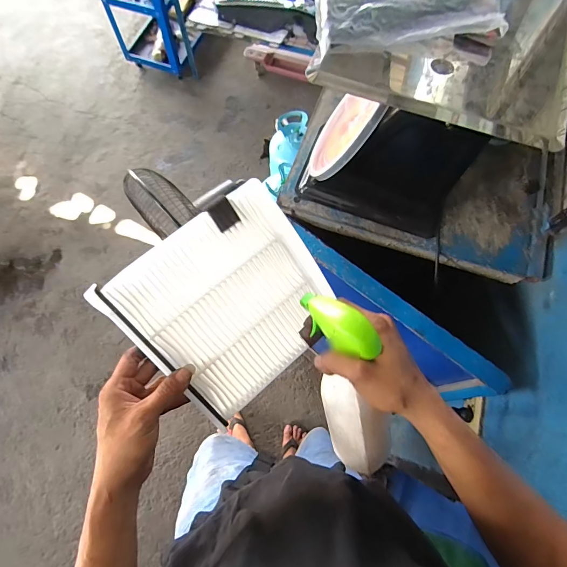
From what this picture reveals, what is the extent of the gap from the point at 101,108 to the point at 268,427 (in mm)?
1765

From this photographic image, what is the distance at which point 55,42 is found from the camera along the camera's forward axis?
1.940 m

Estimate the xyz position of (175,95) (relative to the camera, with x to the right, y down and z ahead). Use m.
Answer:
(-0.576, -1.001, 1.854)

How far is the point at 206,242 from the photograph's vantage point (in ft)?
1.285

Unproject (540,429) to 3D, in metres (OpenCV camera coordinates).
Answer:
(0.408, 0.231, 0.552)

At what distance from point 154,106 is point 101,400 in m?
1.862

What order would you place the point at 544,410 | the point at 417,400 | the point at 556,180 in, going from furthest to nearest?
1. the point at 556,180
2. the point at 544,410
3. the point at 417,400

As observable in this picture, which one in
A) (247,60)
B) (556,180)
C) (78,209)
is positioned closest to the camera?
(556,180)

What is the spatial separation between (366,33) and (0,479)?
74.40 inches

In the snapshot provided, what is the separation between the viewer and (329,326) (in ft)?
1.148

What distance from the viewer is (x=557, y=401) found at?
21.13 inches

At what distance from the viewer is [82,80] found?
1840 millimetres

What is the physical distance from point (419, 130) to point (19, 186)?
1.938 meters

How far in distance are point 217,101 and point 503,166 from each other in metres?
1.576

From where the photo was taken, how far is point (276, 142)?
4.774 feet

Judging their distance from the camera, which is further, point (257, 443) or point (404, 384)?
point (257, 443)

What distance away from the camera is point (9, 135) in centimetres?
178.7

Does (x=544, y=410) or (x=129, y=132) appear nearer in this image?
(x=544, y=410)

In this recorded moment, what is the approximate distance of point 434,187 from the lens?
613 millimetres

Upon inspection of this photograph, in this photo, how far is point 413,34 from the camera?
16.42 inches

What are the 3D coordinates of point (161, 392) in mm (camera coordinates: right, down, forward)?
(-129, 115, 368)

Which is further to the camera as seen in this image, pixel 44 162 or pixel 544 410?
pixel 44 162

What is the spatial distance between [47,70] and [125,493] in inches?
91.63
